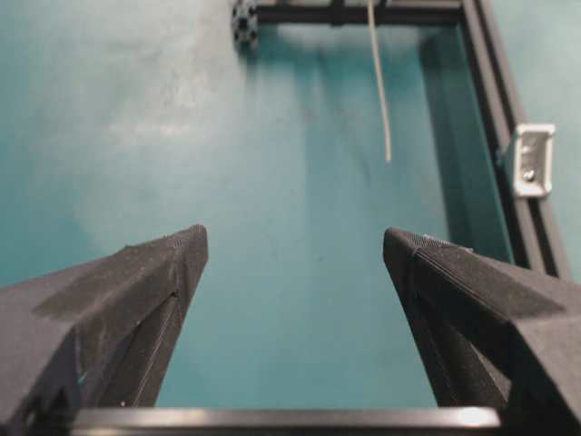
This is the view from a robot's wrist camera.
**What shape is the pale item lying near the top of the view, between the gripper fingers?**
It is long, thin and nearly straight, like a thin stick.

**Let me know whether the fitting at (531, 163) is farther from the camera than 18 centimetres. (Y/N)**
Y

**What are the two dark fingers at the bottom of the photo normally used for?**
Gripping and holding objects

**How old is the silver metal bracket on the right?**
I can't tell its age from the photo.

